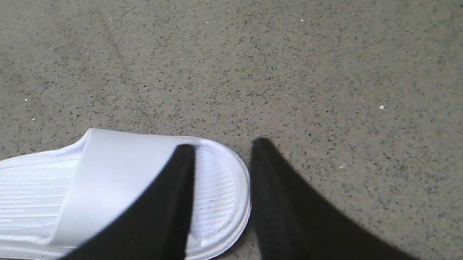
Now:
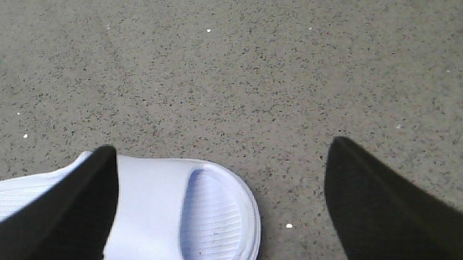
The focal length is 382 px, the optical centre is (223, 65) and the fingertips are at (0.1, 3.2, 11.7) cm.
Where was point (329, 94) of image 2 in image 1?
[318, 79]
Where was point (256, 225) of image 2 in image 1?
[248, 192]
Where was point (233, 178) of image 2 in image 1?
[228, 152]
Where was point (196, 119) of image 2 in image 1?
[194, 102]
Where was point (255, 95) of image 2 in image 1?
[249, 81]
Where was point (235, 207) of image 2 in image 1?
[229, 177]
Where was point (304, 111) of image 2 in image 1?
[295, 94]
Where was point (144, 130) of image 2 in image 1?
[145, 113]
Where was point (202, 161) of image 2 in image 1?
[199, 138]
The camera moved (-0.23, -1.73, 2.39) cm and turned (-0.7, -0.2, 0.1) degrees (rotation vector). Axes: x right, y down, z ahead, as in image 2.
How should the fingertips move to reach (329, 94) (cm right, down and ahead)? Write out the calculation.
Match in image 1: (318, 79)
Lens distortion: small
Corrected for the turn = (318, 79) rotated by (0.7, 0.2, -0.1) degrees = (319, 74)
Disparity in y = 74 - 94 = -20 px
Pixels from centre = 74 - 65 = 9 px
Depth = (focal length × move down - pixels from centre × move ahead) / disparity = (382 × (-1.73) - 9 × 2.39) / (-20) = (-660.86 - 21.51) / (-20) = -682.37 / (-20) = 34.1 cm
Right of the camera = (x - centre x) × depth / focal length = (329 - 223) × 34.1 / 382 = 9.5 cm
Down from the camera = (y - centre y) × depth / focal length = (94 - 65) × 34.1 / 382 = 2.6 cm
Offset = (right, down, depth) - fingertips = (9.5, 2.6, 34.1) - (0.1, 3.2, 11.7) = (9.4, -0.6, 22.4) cm
Between the fingers? no
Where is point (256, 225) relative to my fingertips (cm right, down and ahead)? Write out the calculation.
Match in image 1: (248, 192)
Lens distortion: small
Corrected for the turn = (248, 192) rotated by (0.7, 0.2, -0.1) degrees = (249, 187)
Disparity in y = 187 - 225 = -38 px
Pixels from centre = 187 - 65 = 122 px
Depth = (focal length × move down - pixels from centre × move ahead) / disparity = (382 × (-1.73) - 122 × 2.39) / (-38) = (-660.86 - 291.58) / (-38) = -952.44 / (-38) = 25.1 cm
Right of the camera = (x - centre x) × depth / focal length = (256 - 223) × 25.1 / 382 = 2.2 cm
Down from the camera = (y - centre y) × depth / focal length = (225 - 65) × 25.1 / 382 = 10.5 cm
Offset = (right, down, depth) - fingertips = (2.2, 10.5, 25.1) - (0.1, 3.2, 11.7) = (2.1, 7.3, 13.4) cm
Between the fingers? no
